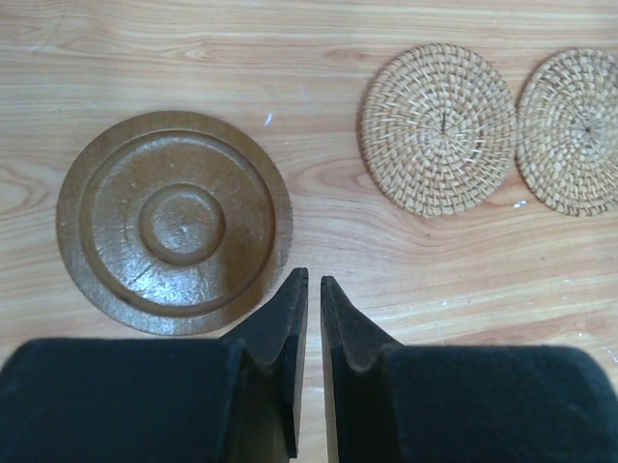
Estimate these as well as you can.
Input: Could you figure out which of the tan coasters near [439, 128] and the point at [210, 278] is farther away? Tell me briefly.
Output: The tan coasters near [439, 128] is deeper.
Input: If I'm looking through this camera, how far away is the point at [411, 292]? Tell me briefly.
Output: It's about 22.5cm away.
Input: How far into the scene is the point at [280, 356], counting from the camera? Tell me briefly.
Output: Around 6.8cm.
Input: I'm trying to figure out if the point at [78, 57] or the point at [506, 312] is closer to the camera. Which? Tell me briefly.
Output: The point at [78, 57], I think.
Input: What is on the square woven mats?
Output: The woven mats are round, and nothing is on them.
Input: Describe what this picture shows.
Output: A robot gripper's dark fingers reach over a light wooden surface holding a round brown plate and two round woven mats.
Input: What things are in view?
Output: A brown plate, two woven mats, gripper fingers, a wooden surface
